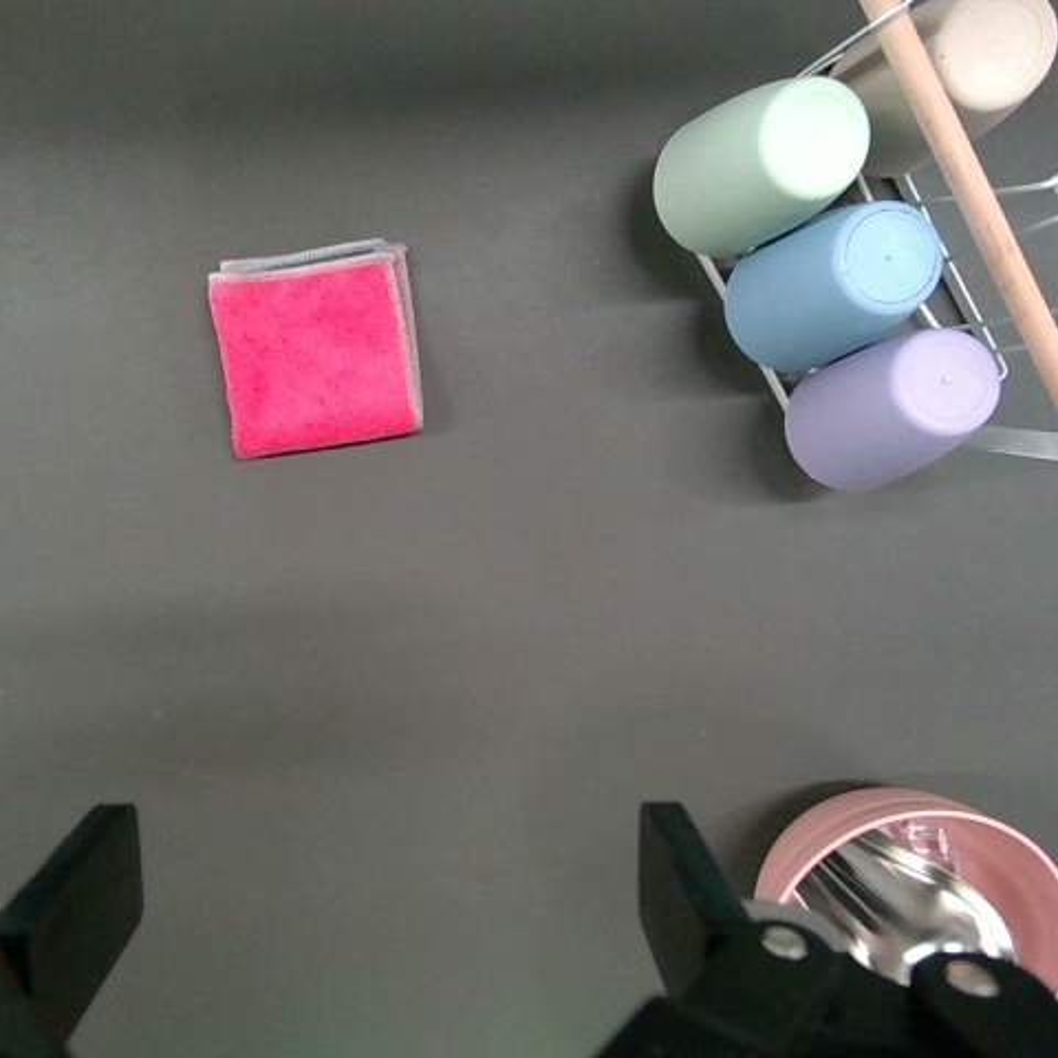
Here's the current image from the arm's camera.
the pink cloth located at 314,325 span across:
12.1 centimeters
